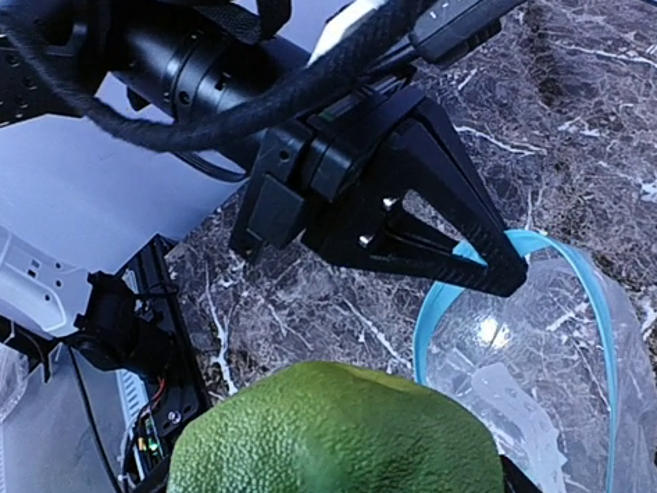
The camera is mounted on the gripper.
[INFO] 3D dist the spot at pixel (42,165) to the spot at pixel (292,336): 16.1 in.
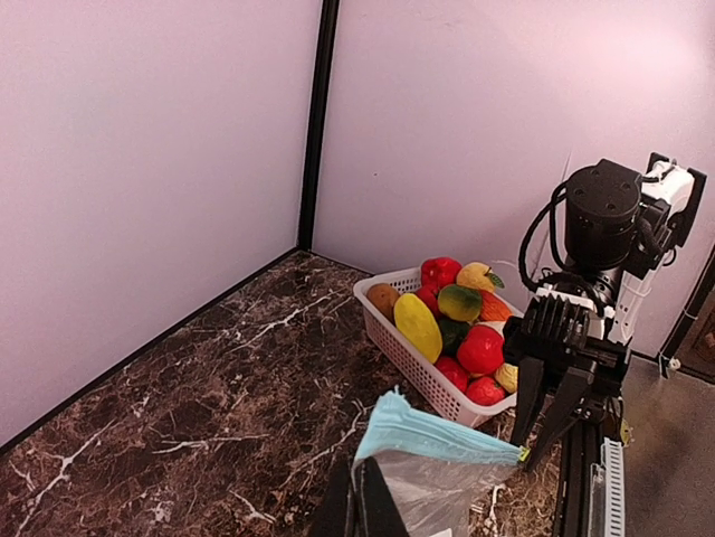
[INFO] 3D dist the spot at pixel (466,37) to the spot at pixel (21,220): 33.9 in.
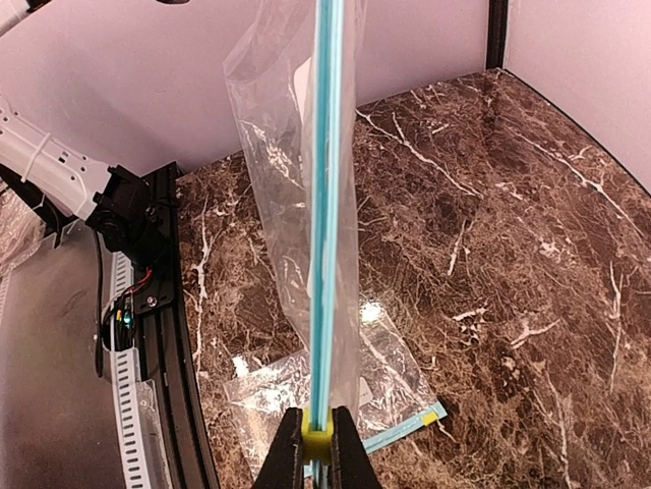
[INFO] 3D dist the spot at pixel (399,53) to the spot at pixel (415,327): 19.8 in.
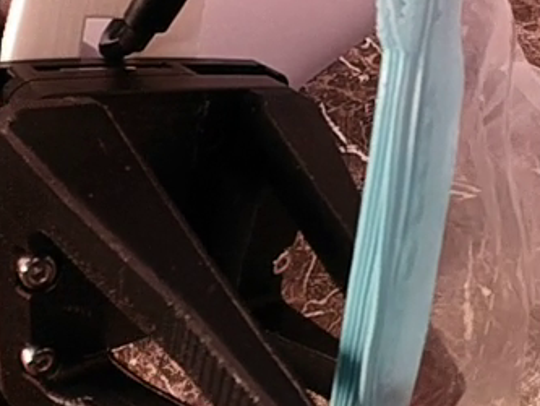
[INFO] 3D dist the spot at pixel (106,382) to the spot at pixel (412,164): 2.8 in.
